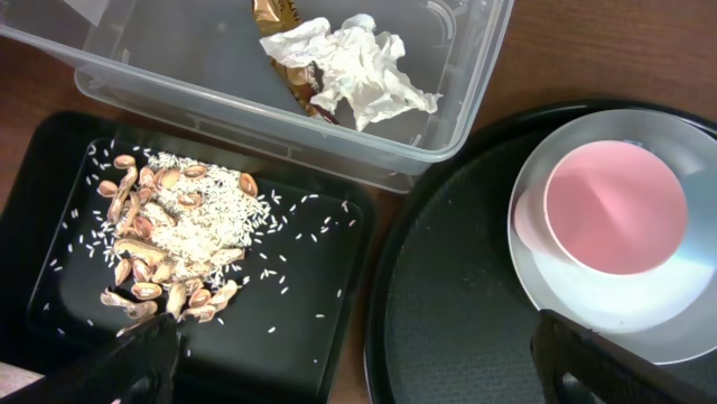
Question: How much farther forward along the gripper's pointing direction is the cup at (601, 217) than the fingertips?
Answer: The cup at (601, 217): 15 cm.

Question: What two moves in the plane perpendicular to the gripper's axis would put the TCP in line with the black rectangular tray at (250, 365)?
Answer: Move 8 cm left and 16 cm down.

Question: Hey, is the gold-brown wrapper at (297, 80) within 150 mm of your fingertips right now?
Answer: No.

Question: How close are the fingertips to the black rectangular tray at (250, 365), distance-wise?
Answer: About 22 cm straight-line.

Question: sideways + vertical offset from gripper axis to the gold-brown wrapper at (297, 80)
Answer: It's 5 cm left and 3 cm up.

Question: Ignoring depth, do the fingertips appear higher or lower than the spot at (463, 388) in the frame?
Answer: The fingertips are higher in the frame.

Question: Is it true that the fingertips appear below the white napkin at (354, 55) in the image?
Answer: Yes.

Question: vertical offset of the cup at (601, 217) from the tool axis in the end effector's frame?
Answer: It's 4 cm down.

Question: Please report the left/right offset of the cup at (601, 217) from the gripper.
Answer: 16 cm right.

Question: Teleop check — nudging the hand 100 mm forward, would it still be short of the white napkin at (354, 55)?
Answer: Yes.

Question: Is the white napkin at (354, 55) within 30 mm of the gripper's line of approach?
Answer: No.

